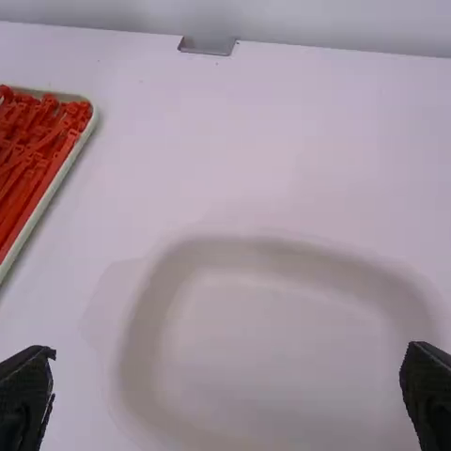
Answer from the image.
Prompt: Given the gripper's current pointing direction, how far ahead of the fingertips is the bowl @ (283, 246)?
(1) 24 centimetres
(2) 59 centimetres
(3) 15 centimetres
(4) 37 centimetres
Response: 3

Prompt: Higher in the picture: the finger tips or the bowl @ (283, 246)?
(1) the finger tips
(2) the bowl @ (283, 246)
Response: 2

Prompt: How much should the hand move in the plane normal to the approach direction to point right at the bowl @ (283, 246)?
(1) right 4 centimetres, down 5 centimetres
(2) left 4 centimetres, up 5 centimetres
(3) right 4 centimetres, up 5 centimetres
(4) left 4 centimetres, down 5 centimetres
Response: 1

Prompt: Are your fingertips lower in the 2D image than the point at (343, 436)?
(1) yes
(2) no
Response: 2

